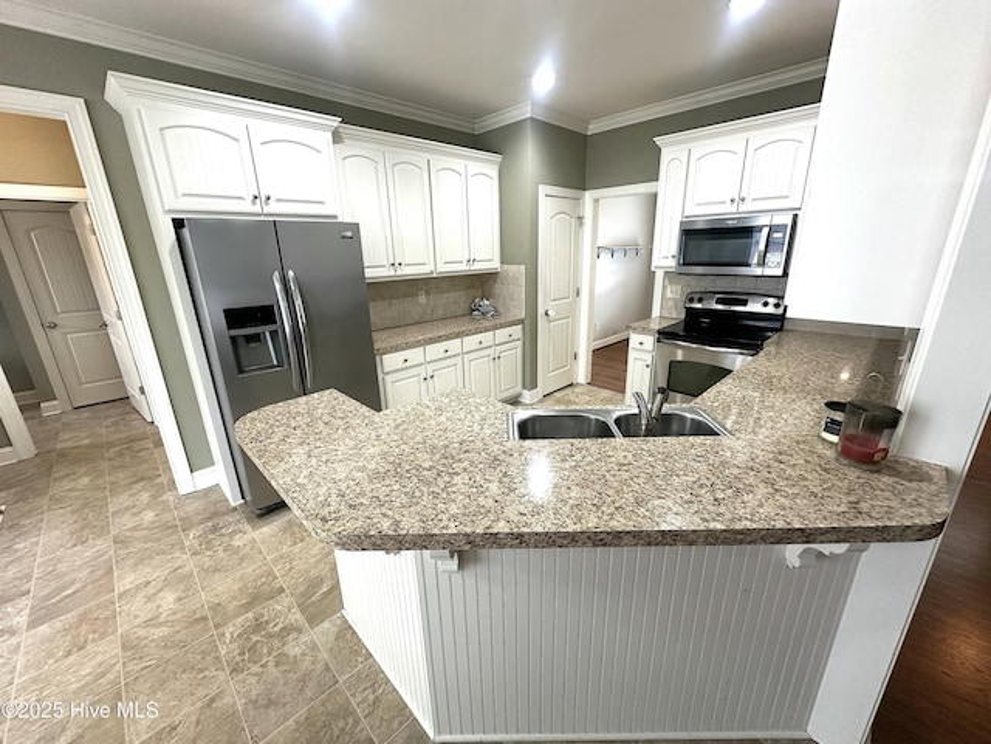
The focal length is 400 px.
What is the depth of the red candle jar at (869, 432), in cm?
95.2
